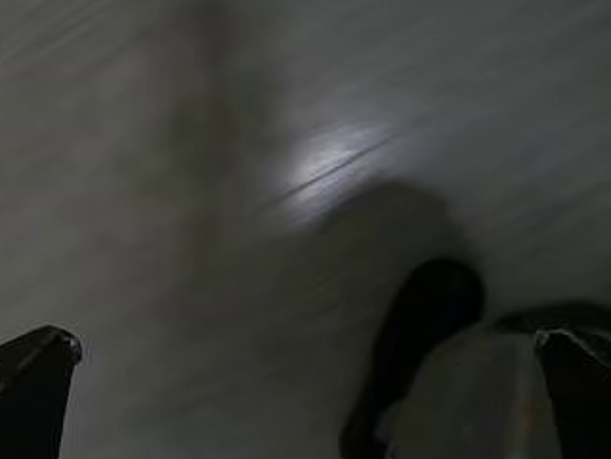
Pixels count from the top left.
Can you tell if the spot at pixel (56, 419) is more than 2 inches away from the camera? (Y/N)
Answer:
Y
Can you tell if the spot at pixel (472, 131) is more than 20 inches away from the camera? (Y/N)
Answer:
Y
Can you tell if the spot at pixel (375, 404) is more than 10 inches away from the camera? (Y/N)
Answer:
Y
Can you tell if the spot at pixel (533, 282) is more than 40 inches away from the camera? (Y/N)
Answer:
N
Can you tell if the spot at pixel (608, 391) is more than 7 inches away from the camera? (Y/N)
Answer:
N
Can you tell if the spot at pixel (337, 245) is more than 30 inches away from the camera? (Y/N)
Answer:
N
